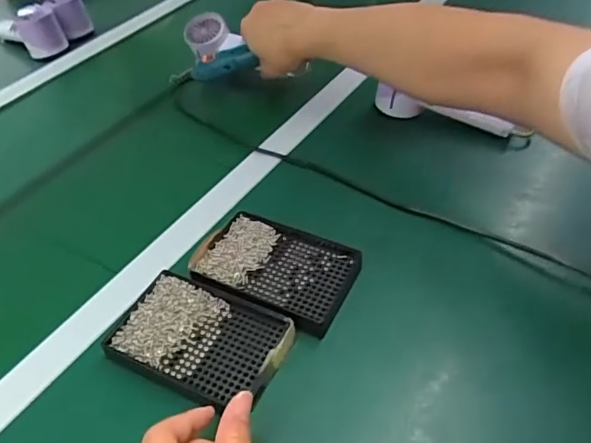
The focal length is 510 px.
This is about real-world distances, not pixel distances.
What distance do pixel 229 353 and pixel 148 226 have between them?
388 millimetres

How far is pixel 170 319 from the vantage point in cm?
44.3

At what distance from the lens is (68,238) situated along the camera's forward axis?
728mm

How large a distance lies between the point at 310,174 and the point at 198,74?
0.781 ft

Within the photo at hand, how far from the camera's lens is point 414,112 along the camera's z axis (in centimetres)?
65.2

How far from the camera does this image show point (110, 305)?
0.50m

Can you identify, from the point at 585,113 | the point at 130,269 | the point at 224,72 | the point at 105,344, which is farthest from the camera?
the point at 224,72

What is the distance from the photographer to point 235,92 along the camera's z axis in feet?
2.41

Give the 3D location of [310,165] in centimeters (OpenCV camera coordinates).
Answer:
(1.7, -6.4, 59.0)

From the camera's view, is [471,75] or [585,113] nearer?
[585,113]

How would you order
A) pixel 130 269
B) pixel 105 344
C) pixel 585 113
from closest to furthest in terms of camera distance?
pixel 585 113 → pixel 105 344 → pixel 130 269

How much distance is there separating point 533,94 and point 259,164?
11.92 inches

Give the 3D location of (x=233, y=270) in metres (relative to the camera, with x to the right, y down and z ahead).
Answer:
(-0.058, 0.046, 0.479)

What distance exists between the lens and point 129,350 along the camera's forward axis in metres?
0.42

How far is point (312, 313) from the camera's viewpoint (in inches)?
17.45

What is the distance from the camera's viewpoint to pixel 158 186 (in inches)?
28.62

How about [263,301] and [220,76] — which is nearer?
[263,301]

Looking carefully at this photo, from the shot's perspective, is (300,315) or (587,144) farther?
(300,315)

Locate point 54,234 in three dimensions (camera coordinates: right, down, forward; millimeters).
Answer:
(-336, 18, 718)

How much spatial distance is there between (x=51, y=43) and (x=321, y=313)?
700 millimetres

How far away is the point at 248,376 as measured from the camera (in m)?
0.41

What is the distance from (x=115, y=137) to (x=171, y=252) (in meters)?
0.22

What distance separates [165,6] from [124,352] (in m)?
0.74
